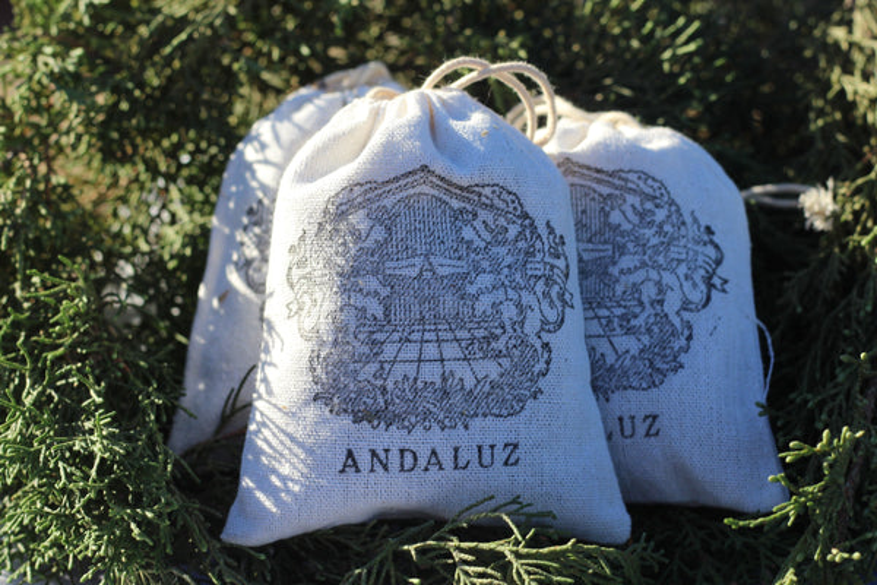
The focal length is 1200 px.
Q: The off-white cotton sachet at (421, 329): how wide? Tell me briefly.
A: Best guess: 0.110 meters.
